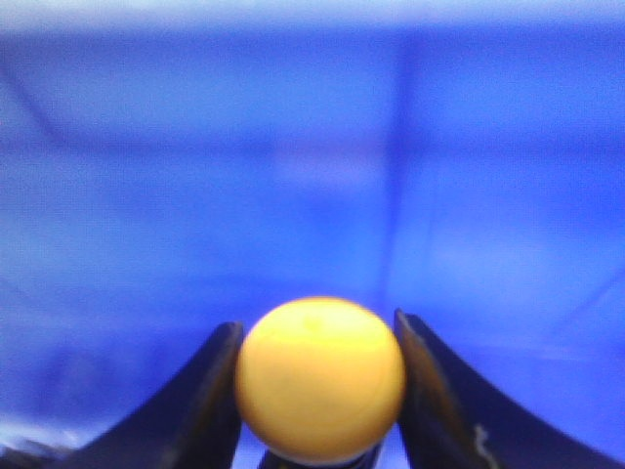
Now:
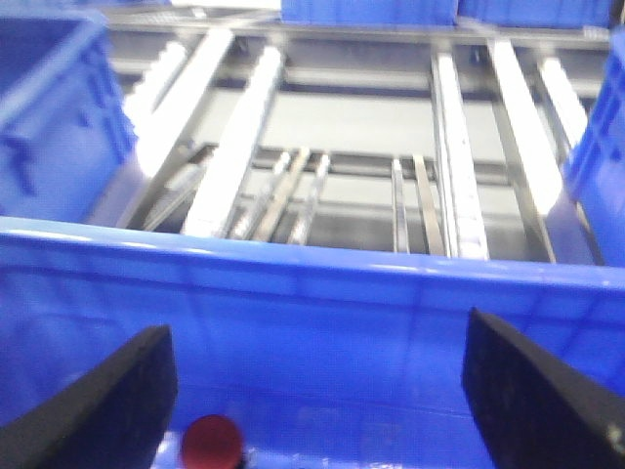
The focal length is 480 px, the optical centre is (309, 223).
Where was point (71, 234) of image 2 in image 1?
out of view
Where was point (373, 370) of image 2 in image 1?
[325, 276]
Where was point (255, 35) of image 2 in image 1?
out of view
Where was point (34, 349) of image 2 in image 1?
out of view
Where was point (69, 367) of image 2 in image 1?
out of view
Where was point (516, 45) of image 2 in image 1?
out of view
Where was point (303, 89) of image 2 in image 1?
out of view
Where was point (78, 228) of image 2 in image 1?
out of view
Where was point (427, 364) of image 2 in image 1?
[438, 260]
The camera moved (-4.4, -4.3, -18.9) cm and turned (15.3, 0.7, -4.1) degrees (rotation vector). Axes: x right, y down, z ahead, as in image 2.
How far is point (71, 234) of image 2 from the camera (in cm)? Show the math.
Same point in image 1: out of view, so can't triangulate
Estimated depth ~ 28.8 cm
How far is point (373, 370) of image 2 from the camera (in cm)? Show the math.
Same point in image 1: (325, 276)
Lens distortion: small
Without the rotation = (325, 276) rotated by (-15.3, -0.7, 4.1) degrees = (311, 414)
Disparity in x = 311 - 373 = -62 px
Pixels from centre = 311 - 309 = 2 px
Depth = (focal length * move right - pixels from centre * move ahead) / disparity = (480 * (-4.4) - 2 * (-18.9)) / (-62) = (-2112 - (-37.8)) / (-62) = -2074.2 / (-62) = 33.5 cm
